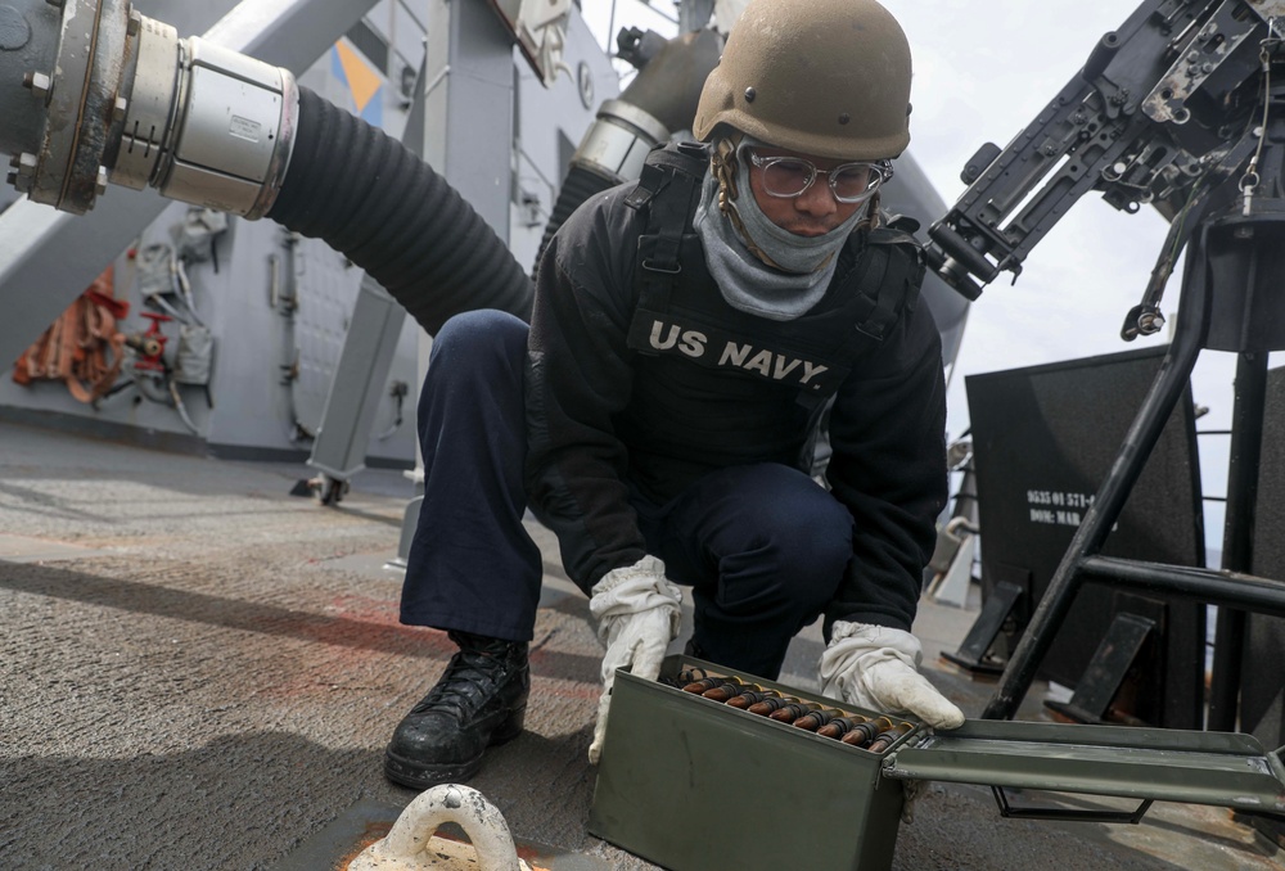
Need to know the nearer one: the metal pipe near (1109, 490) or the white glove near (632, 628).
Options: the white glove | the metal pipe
the white glove
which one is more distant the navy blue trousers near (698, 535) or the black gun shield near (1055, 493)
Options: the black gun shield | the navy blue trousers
the black gun shield
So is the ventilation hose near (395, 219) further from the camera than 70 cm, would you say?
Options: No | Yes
Yes
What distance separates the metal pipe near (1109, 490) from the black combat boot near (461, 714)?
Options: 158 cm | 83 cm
83 cm
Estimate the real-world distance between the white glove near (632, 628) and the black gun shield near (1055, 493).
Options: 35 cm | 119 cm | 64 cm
119 cm
